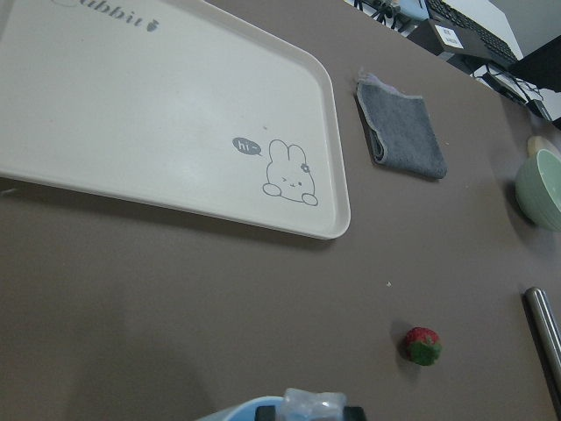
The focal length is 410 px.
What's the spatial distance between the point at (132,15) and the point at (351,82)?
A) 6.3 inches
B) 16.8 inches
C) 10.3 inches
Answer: C
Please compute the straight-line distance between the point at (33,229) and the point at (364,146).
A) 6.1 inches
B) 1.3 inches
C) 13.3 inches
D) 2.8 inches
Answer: C
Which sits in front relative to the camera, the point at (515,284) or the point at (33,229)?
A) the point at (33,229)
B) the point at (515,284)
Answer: A
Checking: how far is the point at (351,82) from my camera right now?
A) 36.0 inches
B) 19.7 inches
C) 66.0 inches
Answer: B
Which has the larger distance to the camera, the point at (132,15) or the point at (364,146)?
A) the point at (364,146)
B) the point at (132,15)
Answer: A
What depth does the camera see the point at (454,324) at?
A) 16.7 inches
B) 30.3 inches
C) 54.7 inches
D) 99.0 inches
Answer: A
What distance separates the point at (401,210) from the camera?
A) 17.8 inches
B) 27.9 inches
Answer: A
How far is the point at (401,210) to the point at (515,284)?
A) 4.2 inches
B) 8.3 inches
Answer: B
